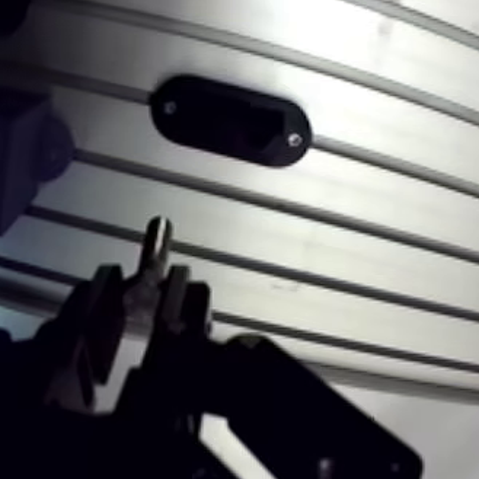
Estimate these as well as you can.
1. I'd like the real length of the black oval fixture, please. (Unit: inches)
around 4.2 in
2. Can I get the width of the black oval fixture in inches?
around 1.7 in
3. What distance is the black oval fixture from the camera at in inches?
around 13.5 in
